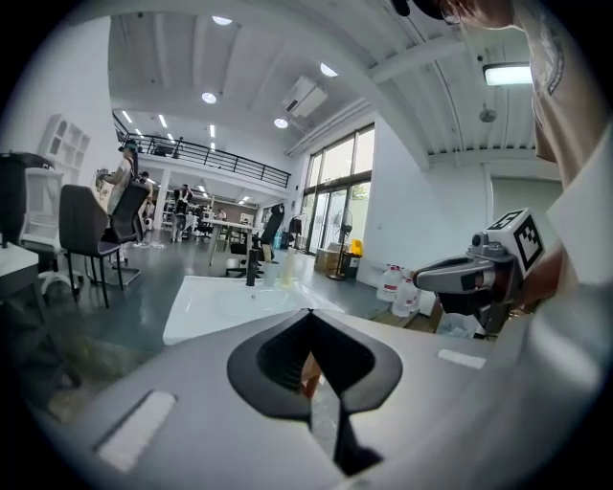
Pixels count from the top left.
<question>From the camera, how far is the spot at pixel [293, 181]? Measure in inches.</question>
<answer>Approximately 234.8 in.</answer>
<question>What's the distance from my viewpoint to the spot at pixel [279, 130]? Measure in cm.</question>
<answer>That's 516.4 cm.</answer>
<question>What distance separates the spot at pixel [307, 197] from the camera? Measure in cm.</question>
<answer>Estimated at 545.8 cm.</answer>
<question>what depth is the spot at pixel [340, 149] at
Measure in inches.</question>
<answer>Maybe 170.5 in.</answer>
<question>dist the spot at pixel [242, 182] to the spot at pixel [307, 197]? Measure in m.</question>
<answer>~2.638 m</answer>
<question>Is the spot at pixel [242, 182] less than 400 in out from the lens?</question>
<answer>Yes</answer>
